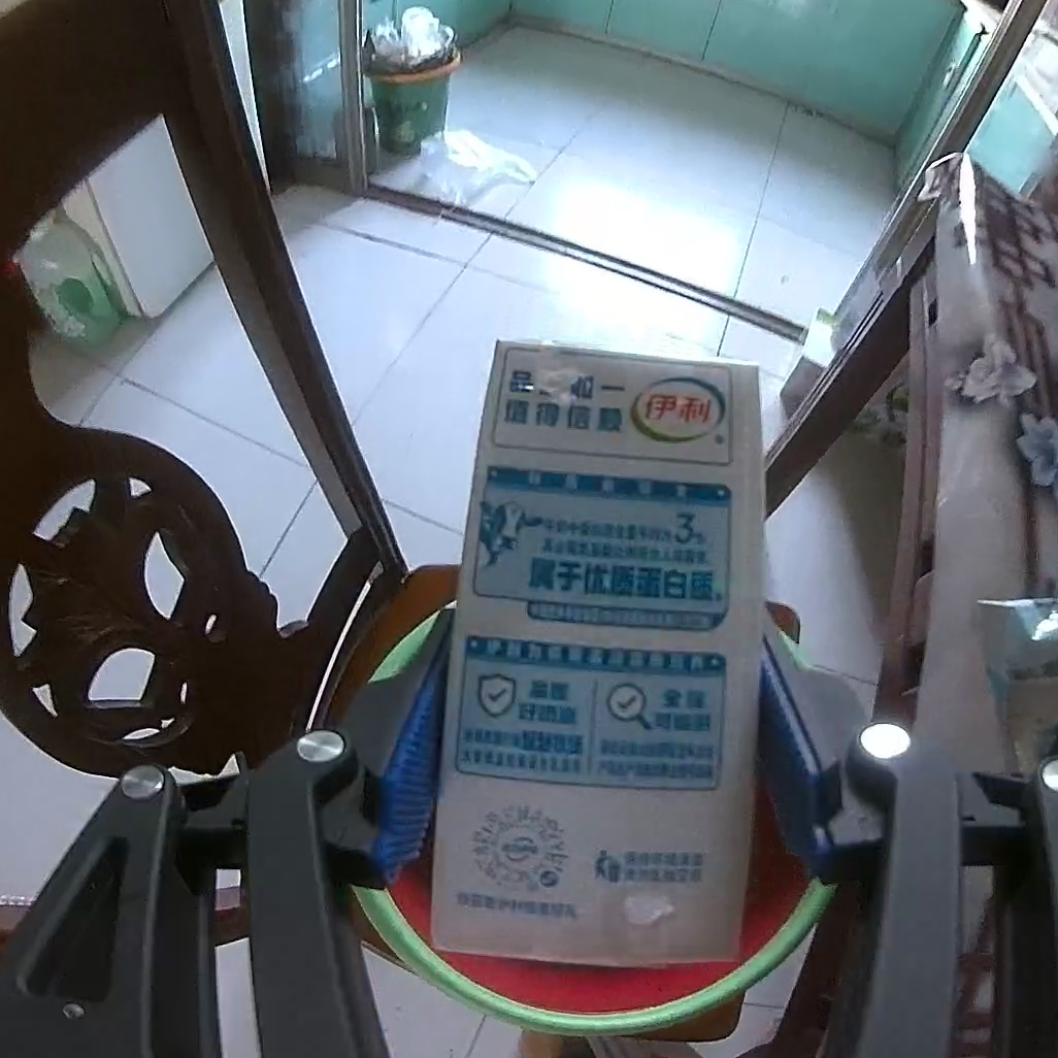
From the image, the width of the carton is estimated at 49mm.
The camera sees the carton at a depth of 97mm.
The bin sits 221mm from the camera.
